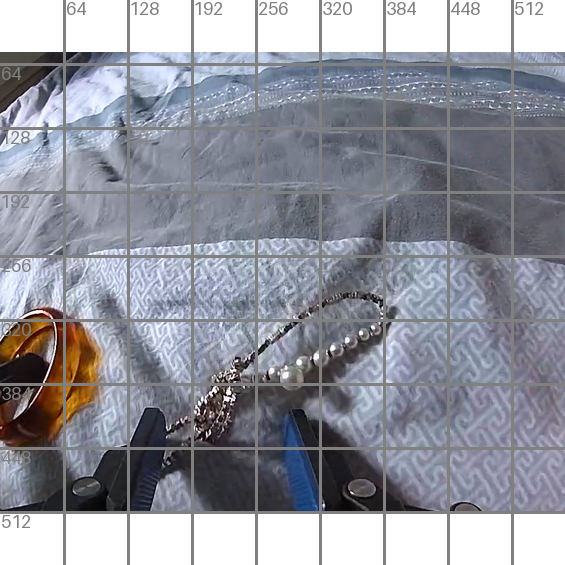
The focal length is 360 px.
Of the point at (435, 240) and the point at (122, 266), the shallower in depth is the point at (435, 240).
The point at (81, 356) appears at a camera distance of 139 mm.
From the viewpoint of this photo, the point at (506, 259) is 124 mm away.
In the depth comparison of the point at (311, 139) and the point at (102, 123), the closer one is the point at (311, 139).
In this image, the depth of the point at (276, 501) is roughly 96 mm.
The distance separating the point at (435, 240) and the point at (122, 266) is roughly 146 mm.
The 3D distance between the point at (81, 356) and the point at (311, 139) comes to 170 mm.
